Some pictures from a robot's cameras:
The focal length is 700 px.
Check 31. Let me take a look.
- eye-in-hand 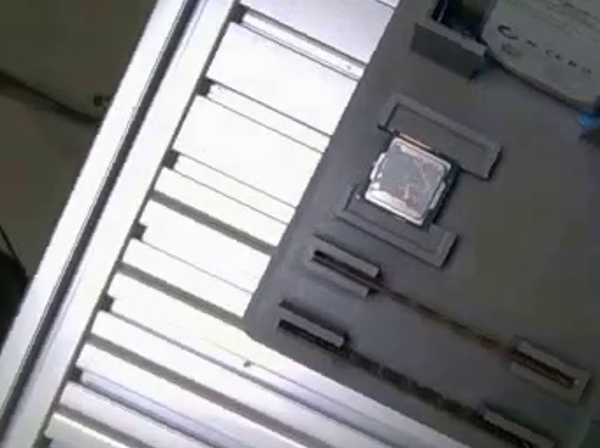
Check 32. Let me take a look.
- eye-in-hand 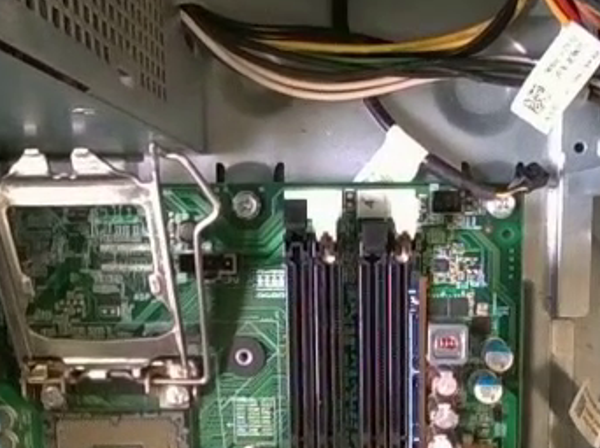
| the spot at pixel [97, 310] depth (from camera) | 20 centimeters. |
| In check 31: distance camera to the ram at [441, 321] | 33 centimeters. |
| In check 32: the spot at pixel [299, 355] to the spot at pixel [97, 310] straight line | 6 centimeters. |
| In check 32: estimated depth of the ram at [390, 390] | 19 centimeters. |
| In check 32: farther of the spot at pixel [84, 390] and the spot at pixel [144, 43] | The spot at pixel [84, 390]. |
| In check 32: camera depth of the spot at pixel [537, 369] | 20 centimeters. |
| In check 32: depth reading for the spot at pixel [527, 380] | 20 centimeters. |
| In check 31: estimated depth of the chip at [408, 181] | 33 centimeters. |
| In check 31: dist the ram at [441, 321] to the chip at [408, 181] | 7 centimeters. |
